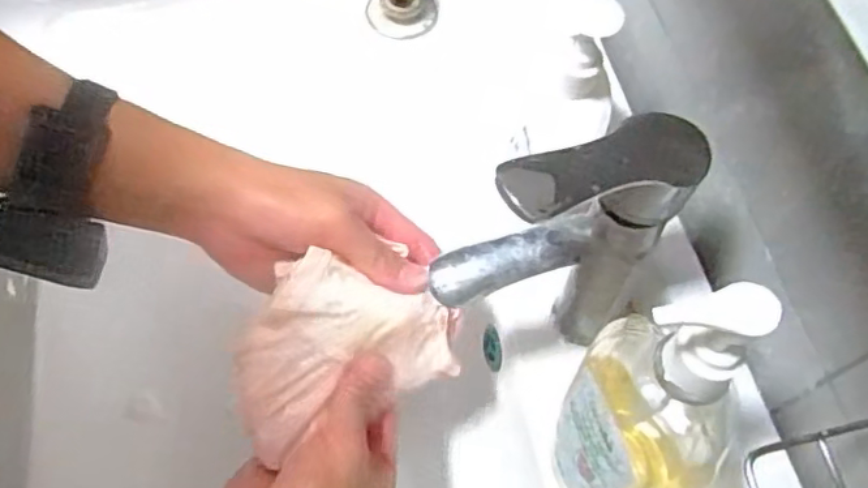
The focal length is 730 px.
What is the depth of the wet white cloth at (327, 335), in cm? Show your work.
Edge pixels: (244, 424), (457, 311)
True span ≈ 13.8 cm
Apparent span = √((457 - 244)² + (424 - 311)²) = 241 px
Depth = focal length · true span / apparent span = 730 · 13.8 / 241 = 41.8 cm
